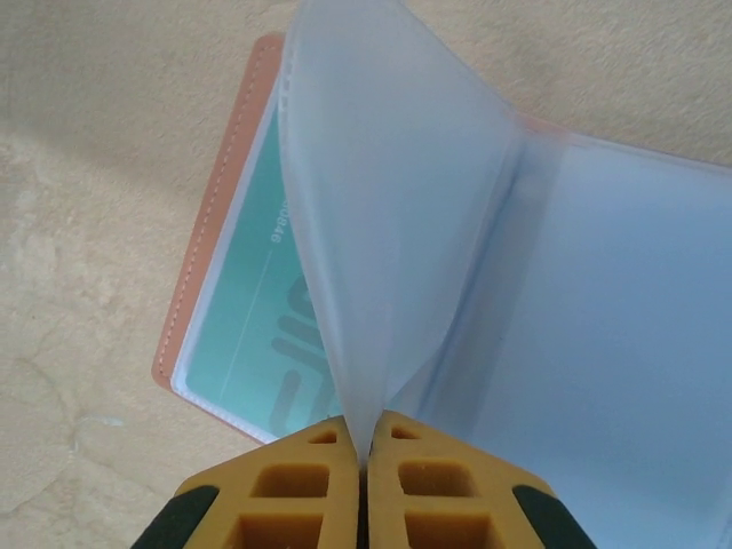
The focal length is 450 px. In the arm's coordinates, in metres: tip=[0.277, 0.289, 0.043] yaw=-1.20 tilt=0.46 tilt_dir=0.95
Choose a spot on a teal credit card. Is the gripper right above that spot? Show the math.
Teal credit card: at (253, 365)
Going straight down, the gripper lands at: (392, 393)
Gap right in the picture ≈ -0.035 m
Gap up in the picture ≈ 0.007 m
Picture right, in the arm's axes = (cos(yaw), sin(yaw)) = (cos(-1.20), sin(-1.20)) = (0.362, -0.932)
Picture up, in the arm's axes = (-sin(yaw), cos(yaw)) = (0.932, 0.362)
Move = gap right * picture right + gap up * picture up = -0.035 * (0.362, -0.932) + 0.007 * (0.932, 0.362) = (-0.006, 0.035) m
Target = tip + move = (0.277, 0.289) + (-0.006, 0.035) = (0.271, 0.324) m
Distance to move = sqrt((-0.006)^2 + 0.035^2) = 0.036 m
Lined up (within 0.02 m)? 0.036 >= 0.02, so no
